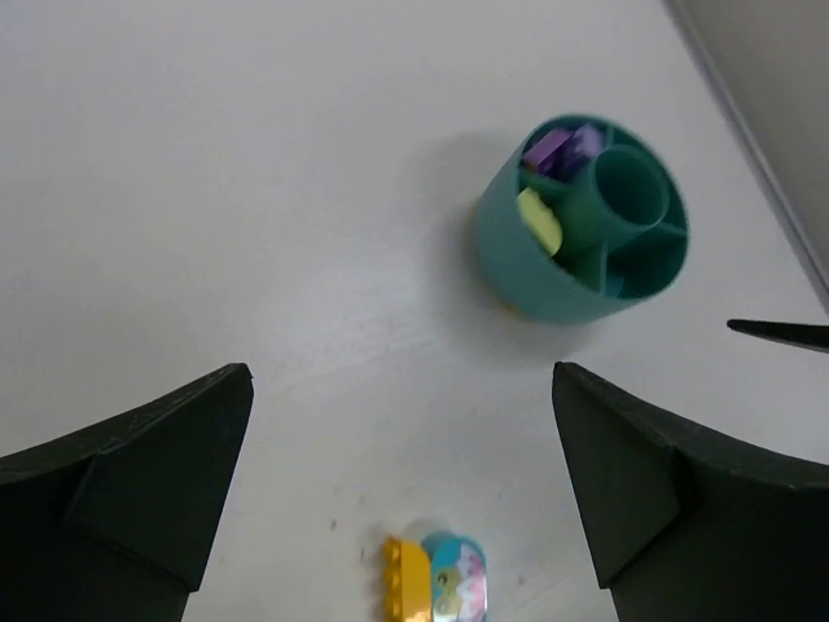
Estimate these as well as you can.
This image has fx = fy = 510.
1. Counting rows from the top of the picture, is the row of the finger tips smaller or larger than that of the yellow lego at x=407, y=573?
Smaller.
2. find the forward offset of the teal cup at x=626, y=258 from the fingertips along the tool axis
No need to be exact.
Approx. 22 centimeters.
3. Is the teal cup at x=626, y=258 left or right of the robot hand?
Right.
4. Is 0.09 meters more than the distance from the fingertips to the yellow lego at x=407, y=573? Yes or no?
No.
